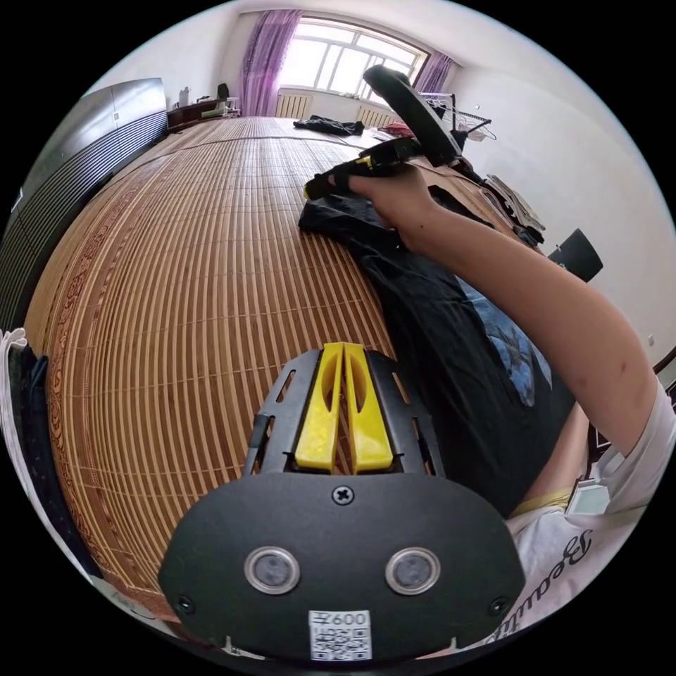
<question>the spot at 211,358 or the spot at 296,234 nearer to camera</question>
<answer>The spot at 211,358.</answer>
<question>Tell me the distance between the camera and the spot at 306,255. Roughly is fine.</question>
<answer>10 inches.</answer>
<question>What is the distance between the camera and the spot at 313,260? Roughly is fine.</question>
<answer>10 inches.</answer>
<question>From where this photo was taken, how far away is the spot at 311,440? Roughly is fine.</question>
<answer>3 inches.</answer>
